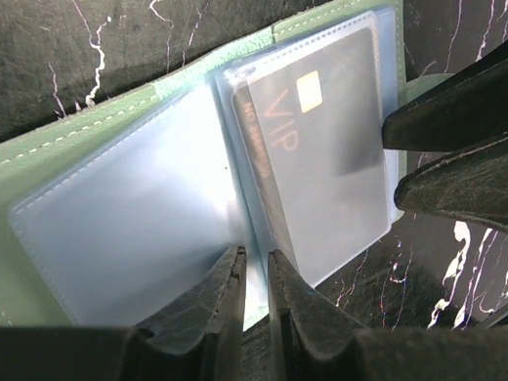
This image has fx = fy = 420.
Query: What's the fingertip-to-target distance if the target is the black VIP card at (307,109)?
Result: 5.4 centimetres
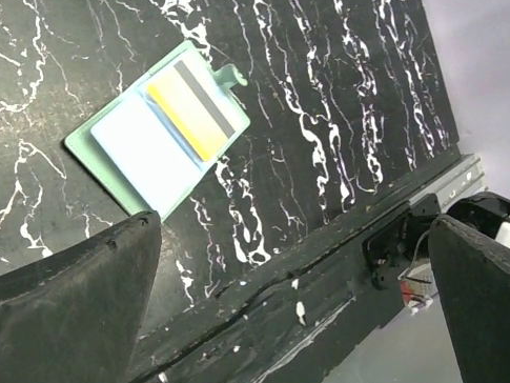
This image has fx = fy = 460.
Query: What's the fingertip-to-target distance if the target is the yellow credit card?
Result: 29.7 centimetres
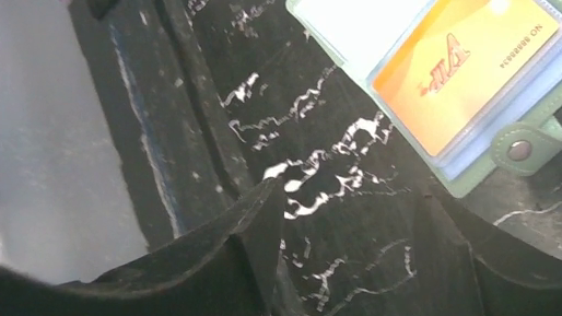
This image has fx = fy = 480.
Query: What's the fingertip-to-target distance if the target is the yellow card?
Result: 11.4 centimetres
